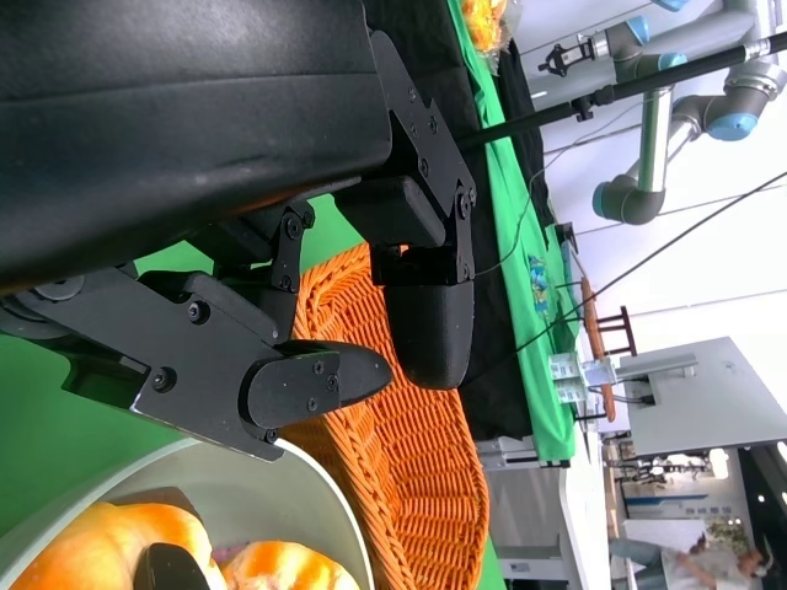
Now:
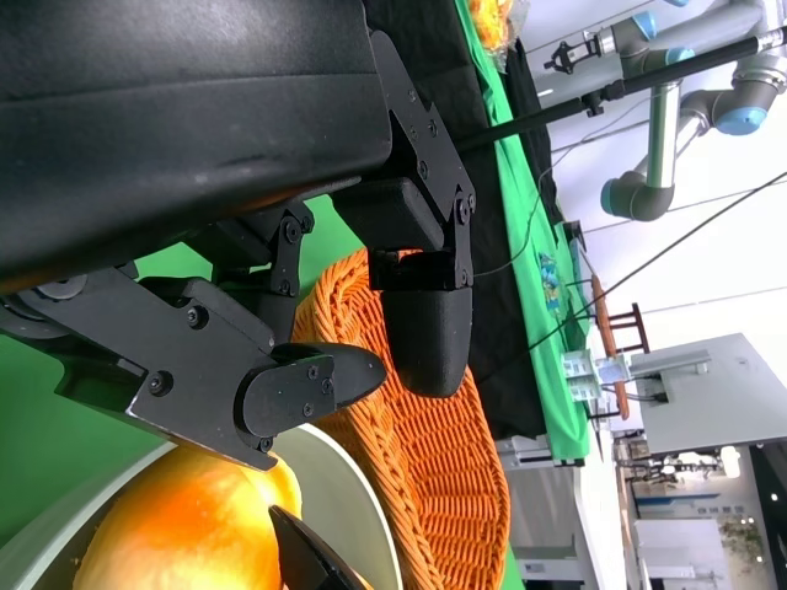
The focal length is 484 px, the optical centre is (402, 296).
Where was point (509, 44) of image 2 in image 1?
[502, 47]
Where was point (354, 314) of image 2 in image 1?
[337, 315]
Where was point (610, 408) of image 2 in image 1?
[598, 410]
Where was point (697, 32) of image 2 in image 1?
[690, 38]
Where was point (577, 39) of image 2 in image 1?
[571, 42]
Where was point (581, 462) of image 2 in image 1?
[566, 463]
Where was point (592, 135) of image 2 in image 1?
[584, 138]
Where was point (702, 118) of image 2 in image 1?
[694, 123]
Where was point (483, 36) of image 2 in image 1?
[476, 38]
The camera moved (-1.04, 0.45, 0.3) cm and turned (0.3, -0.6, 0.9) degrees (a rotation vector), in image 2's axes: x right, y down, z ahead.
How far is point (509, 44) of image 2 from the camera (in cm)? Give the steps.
In image 1: (502, 47)
Lens distortion: small
Corrected for the turn = (502, 47) rotated by (-0.3, 0.6, -0.9) degrees = (503, 48)
Shift in x = 503 - 509 = -6 px, too small to triangulate
Depth ≈ 94.6 cm
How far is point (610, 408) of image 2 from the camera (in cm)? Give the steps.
In image 1: (598, 410)
Lens distortion: small
Corrected for the turn = (598, 410) rotated by (-0.3, 0.6, -0.9) degrees = (606, 410)
Shift in x = 606 - 610 = -4 px, too small to triangulate
Depth ≈ 111.7 cm
